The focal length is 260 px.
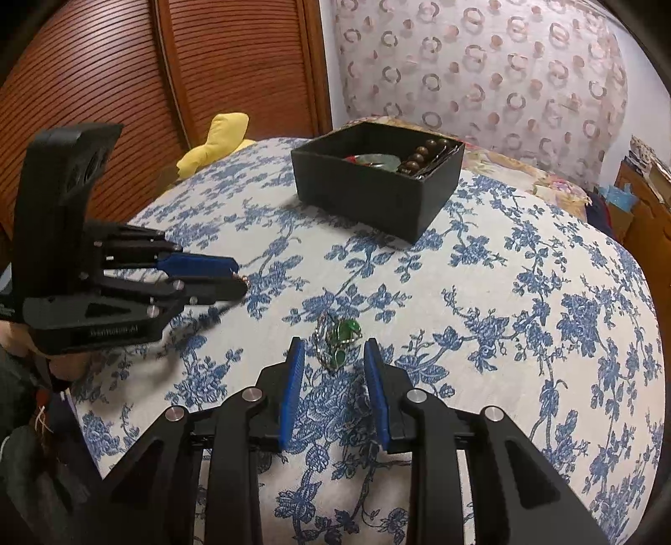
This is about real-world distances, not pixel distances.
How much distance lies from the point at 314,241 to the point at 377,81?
213.1 cm

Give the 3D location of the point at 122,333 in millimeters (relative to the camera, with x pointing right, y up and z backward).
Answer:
(-101, -24, -91)

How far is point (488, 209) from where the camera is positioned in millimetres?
227

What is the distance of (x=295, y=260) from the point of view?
0.647 ft

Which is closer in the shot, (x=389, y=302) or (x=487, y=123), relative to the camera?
(x=389, y=302)

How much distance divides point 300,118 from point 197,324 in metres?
1.25

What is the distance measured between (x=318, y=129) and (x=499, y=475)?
4.866 ft

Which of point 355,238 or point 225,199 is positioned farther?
point 225,199

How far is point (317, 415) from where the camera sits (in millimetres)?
120

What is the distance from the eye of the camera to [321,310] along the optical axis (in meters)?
0.17

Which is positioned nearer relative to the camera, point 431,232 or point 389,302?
point 389,302

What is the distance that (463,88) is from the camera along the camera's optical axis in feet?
4.21

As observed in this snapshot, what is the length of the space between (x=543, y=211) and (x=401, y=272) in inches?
8.68

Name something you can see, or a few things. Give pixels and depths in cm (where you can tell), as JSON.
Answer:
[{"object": "yellow cushion", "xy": [218, 141], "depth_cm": 53.8}, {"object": "pale green bangle", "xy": [378, 160]}, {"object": "wooden slatted door", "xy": [126, 76]}, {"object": "silver chain", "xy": [338, 341]}]

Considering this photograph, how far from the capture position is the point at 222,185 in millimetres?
313

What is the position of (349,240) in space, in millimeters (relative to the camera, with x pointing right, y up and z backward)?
(12, 35, -208)

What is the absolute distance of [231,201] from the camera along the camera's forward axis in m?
0.28

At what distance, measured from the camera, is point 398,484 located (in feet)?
0.30
